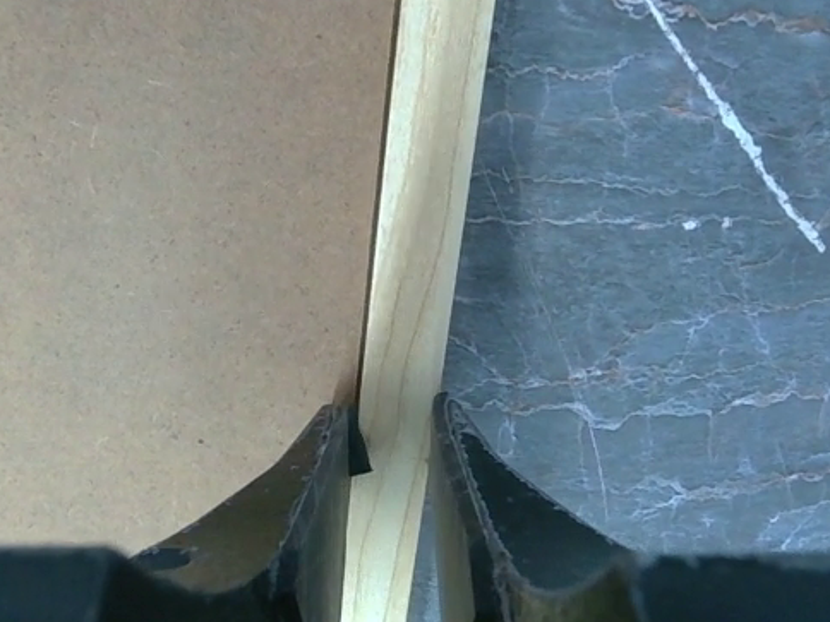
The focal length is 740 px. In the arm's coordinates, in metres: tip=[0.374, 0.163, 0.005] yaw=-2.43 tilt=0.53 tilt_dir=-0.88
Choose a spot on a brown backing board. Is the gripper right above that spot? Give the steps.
Brown backing board: pixel (30, 120)
Where the gripper would land: (389, 406)
Gap right in the picture: about -0.065 m
Gap up in the picture: about 0.058 m
Picture right, in the arm's axes = (cos(yaw), sin(yaw)) = (cos(-2.43), sin(-2.43)) = (-0.757, -0.653)
Picture up, in the arm's axes = (-sin(yaw), cos(yaw)) = (0.653, -0.757)
Move = gap right * picture right + gap up * picture up = -0.065 * (-0.757, -0.653) + 0.058 * (0.653, -0.757) = (0.087, -0.001) m
New position = tip + move = (0.374, 0.163) + (0.087, -0.001) = (0.461, 0.162) m
Length of the move = sqrt(0.087^2 + (-0.001)^2) = 0.087 m
Lined up (within 0.02 m)? 0.087 >= 0.02, so no
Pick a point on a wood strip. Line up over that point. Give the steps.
Wood strip: pixel (434, 74)
Where the gripper would land: (389, 406)
Gap right in the picture: about 0.009 m
Gap up in the picture: about 0.065 m
Picture right, in the arm's axes = (cos(yaw), sin(yaw)) = (cos(-2.43), sin(-2.43)) = (-0.757, -0.653)
Picture up, in the arm's axes = (-sin(yaw), cos(yaw)) = (0.653, -0.757)
Move = gap right * picture right + gap up * picture up = 0.009 * (-0.757, -0.653) + 0.065 * (0.653, -0.757) = (0.036, -0.055) m
New position = tip + move = (0.374, 0.163) + (0.036, -0.055) = (0.410, 0.108) m
Length of the move = sqrt(0.036^2 + (-0.055)^2) = 0.066 m
Already lined up (within 0.02 m)? 0.066 >= 0.02, so no
